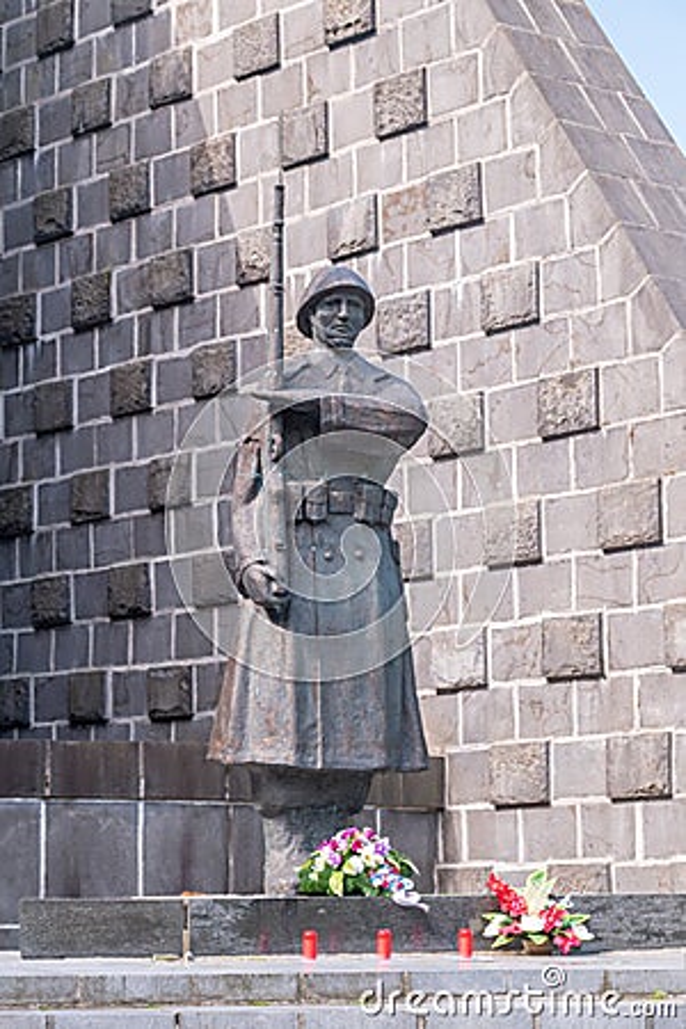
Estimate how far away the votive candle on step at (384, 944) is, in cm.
1002.7
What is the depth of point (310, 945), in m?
10.00
